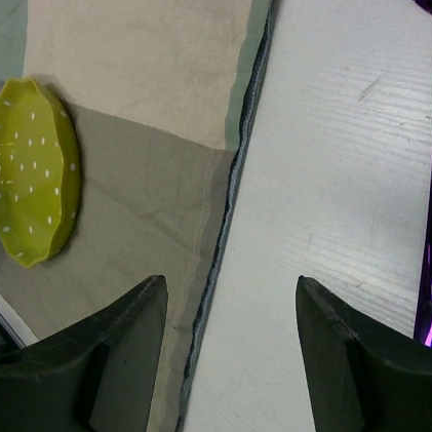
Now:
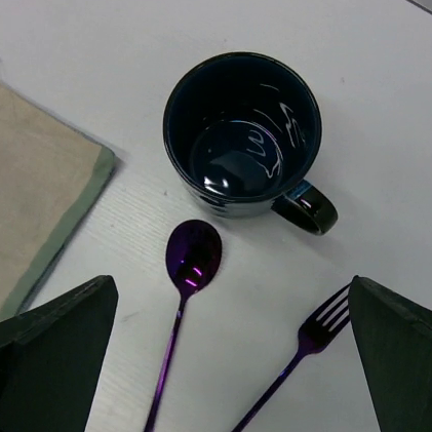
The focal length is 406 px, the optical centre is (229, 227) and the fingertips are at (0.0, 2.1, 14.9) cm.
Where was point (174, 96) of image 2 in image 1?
out of view
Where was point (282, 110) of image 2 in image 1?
out of view
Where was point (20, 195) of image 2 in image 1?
[210, 2]
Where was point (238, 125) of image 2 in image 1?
out of view
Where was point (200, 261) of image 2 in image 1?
out of view
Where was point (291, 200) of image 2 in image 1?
out of view
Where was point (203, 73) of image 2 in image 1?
out of view
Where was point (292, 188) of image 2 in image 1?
out of view
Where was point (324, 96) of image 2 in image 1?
out of view
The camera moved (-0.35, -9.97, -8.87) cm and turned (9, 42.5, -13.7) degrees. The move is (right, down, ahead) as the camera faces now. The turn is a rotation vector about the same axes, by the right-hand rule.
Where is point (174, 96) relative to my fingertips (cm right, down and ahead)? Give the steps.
In image 1: out of view, so can't triangulate
Depth by eye ≈ 22.3 cm
Right of the camera = (x - centre x) × depth / focal length = (174 - 229) × 22.3 / 406 = -3.0 cm
Down from the camera = (y - centre y) × depth / focal length = (96 - 227) × 22.3 / 406 = -7.2 cm
From the fingertips = (right, down, depth) - fingertips = (-3.0, -7.2, 22.3) - (0.0, 2.1, 14.9) = (-3.0, -9.3, 7.4) cm
Between the fingers? no
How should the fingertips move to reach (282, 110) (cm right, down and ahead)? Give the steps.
In image 1: out of view, so can't triangulate
Depth by eye ≈ 25.8 cm
Right of the camera = (x - centre x) × depth / focal length = (282 - 229) × 25.8 / 406 = 3.4 cm
Down from the camera = (y - centre y) × depth / focal length = (110 - 227) × 25.8 / 406 = -7.4 cm
From the fingertips = (right, down, depth) - fingertips = (3.4, -7.4, 25.8) - (0.0, 2.1, 14.9) = (3.4, -9.5, 10.9) cm
Between the fingers? no
